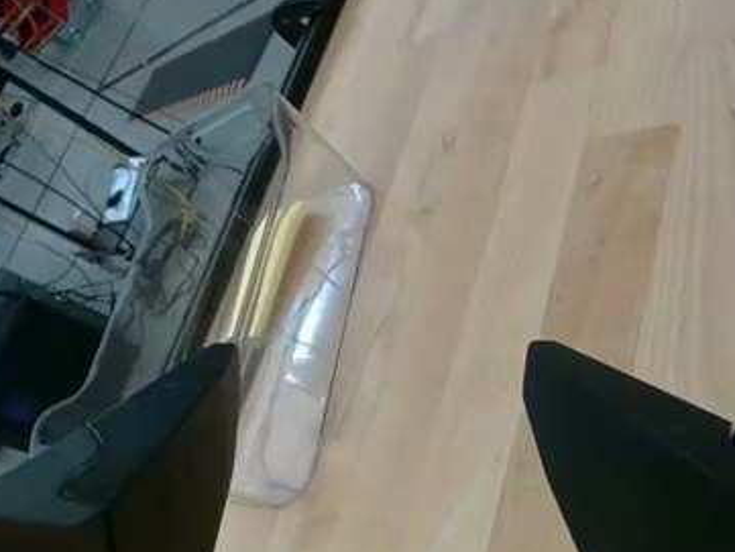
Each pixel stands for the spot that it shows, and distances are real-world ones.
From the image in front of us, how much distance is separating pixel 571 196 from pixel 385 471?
0.566 ft

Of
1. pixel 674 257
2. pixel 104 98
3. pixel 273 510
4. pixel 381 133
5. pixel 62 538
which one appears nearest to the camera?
pixel 62 538

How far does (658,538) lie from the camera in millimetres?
75

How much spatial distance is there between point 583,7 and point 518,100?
7.0cm

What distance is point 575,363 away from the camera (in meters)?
0.097

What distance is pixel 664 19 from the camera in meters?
0.363

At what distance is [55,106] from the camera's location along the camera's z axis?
292.7cm

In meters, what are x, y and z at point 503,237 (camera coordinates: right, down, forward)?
(0.074, -0.021, 0.369)

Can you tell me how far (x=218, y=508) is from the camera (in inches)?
3.78

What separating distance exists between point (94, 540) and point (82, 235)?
3.405 m

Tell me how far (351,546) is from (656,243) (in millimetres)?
209

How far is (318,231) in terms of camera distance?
49.1 cm

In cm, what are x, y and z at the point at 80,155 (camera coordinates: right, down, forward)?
(-153.6, -64.1, 339.8)

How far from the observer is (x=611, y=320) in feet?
0.989

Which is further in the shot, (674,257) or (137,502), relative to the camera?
(674,257)

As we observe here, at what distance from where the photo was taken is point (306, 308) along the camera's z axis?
18.12 inches

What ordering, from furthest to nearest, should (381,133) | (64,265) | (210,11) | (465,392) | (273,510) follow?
(210,11) > (64,265) > (381,133) > (273,510) > (465,392)

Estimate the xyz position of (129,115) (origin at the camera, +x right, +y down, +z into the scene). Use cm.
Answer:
(-148.1, -99.7, 396.6)

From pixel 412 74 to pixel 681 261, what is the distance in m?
0.282

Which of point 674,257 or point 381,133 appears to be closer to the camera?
point 674,257

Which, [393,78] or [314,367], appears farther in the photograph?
[393,78]

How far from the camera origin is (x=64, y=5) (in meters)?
4.811

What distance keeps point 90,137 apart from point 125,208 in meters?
0.713
